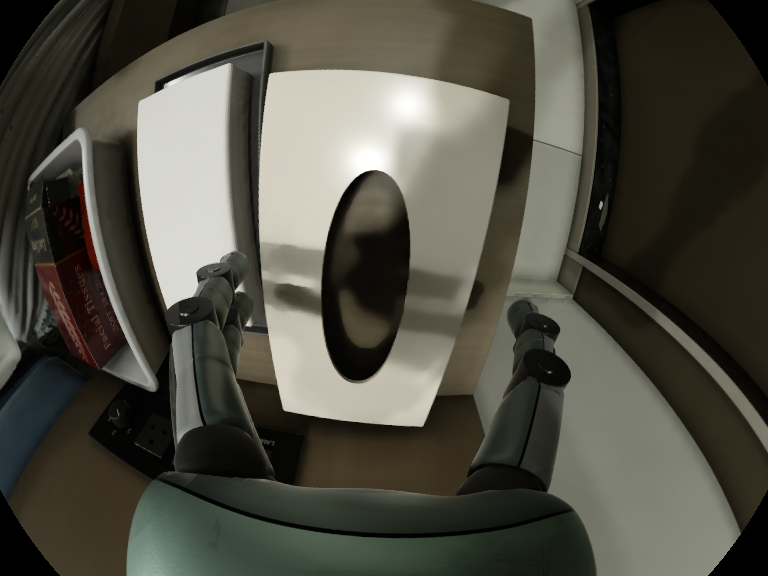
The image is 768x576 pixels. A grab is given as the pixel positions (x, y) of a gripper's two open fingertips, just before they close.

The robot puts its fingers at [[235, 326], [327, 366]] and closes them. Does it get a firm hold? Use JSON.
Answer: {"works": false, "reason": "finger_hits_object"}

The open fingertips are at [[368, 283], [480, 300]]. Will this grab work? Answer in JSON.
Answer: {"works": true}

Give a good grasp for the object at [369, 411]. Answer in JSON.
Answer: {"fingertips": [[379, 280], [478, 275]]}

